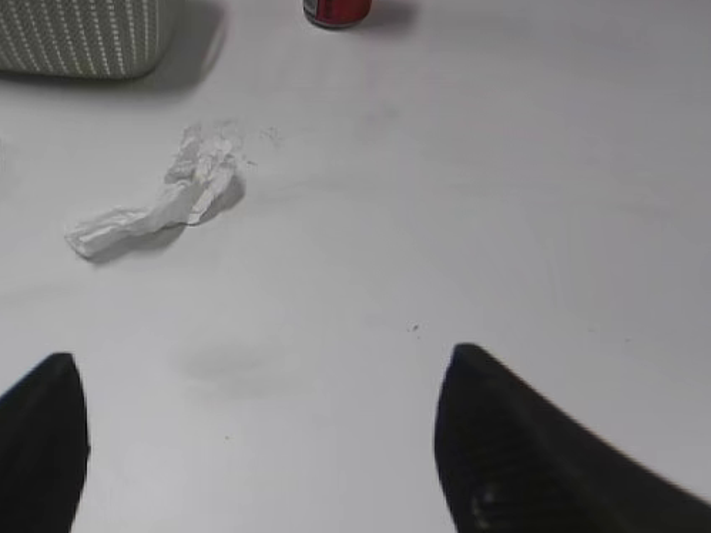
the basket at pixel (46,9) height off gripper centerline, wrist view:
32 millimetres up
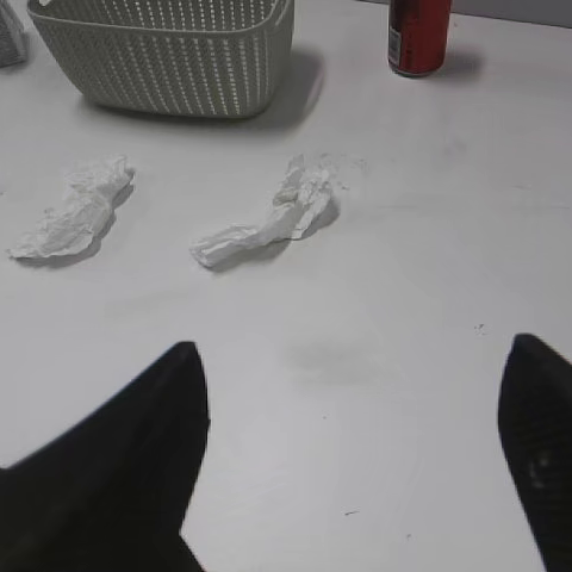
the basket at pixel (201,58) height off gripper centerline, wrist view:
29 millimetres up
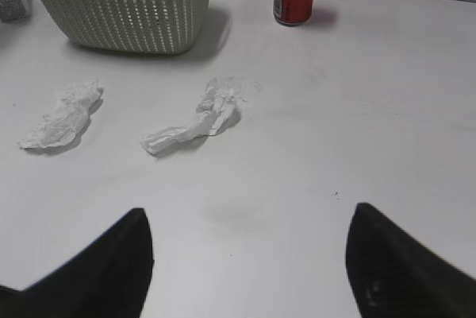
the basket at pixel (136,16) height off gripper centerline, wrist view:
32 millimetres up
